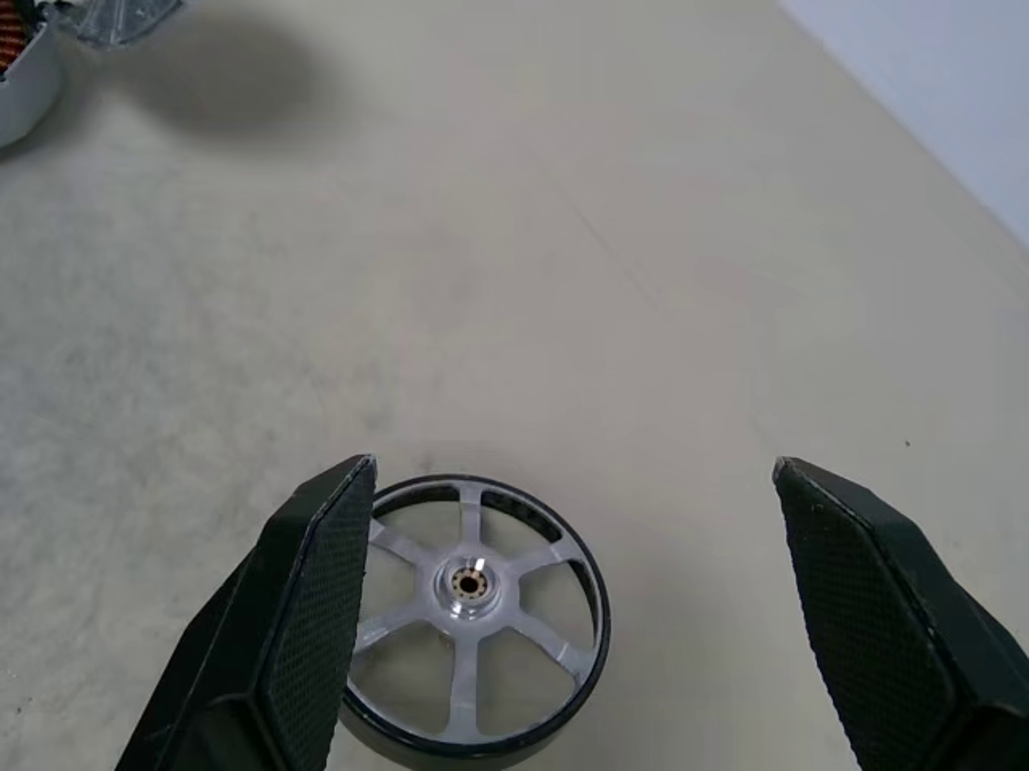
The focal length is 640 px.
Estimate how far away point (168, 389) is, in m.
0.178
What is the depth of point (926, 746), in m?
0.065
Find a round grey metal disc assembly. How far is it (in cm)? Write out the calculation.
Position in the image: (467, 582)
Opposite edges: (383, 612), (607, 648)
Span in the image = √((607 - 383)² + (648 - 612)²) = 227 px
True span ≈ 5.5 cm
Distance = focal length · true span / span in the image = 640 · 5.5 / 227 = 15.5 cm
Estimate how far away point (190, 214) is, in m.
0.214
